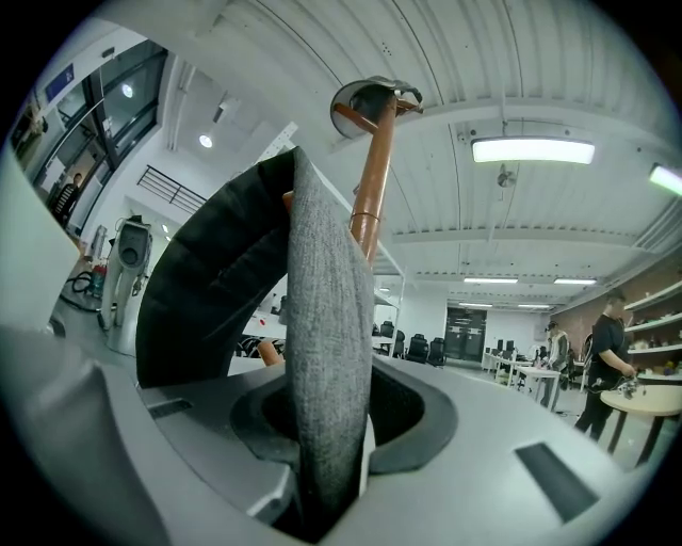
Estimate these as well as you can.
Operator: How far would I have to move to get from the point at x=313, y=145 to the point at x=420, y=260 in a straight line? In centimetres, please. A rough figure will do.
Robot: That's roughly 334 cm.
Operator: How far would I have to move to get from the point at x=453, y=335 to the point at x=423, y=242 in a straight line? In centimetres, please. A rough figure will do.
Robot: That's roughly 416 cm.
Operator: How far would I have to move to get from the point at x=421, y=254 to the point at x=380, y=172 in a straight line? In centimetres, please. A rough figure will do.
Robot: That's roughly 369 cm.
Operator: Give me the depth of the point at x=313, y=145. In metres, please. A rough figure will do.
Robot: It's about 1.49 m away.
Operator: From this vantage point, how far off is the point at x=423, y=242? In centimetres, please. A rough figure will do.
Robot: About 271 cm from the camera.
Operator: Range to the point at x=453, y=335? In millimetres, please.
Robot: Somewhere near 4785 mm.
